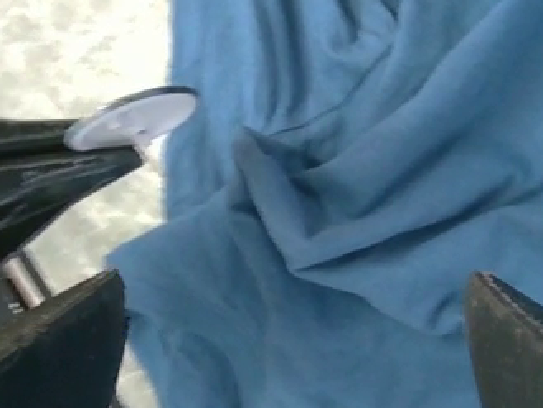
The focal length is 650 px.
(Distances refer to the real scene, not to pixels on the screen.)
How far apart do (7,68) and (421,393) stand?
0.34 metres

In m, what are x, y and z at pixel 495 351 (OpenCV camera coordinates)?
(0.042, 0.028, 0.119)

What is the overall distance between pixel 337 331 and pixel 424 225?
0.225ft

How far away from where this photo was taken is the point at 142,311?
1.098 ft

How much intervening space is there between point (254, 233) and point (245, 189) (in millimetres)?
21

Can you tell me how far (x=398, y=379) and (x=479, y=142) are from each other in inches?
4.31

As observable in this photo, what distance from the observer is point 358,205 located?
9.63 inches

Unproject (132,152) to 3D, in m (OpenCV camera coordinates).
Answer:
(-0.046, -0.017, 0.221)

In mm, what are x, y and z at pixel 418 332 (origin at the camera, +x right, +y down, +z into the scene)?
(63, 55, 275)

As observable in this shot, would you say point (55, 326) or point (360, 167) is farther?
point (360, 167)

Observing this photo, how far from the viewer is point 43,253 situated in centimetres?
42.7

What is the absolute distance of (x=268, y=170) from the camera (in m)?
0.24

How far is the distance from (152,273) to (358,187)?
131 millimetres

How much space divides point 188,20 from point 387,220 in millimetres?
172

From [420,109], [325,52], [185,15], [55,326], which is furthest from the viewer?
[185,15]

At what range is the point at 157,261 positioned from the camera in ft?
1.07

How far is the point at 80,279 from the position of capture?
0.41 m

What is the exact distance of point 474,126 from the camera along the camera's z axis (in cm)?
24.3

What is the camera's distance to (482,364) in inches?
5.08

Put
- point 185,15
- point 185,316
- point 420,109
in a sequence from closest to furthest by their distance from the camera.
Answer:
point 420,109 < point 185,316 < point 185,15

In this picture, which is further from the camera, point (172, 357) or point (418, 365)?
point (172, 357)

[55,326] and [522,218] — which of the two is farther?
[522,218]

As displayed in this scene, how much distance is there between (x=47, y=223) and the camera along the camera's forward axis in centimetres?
22.8
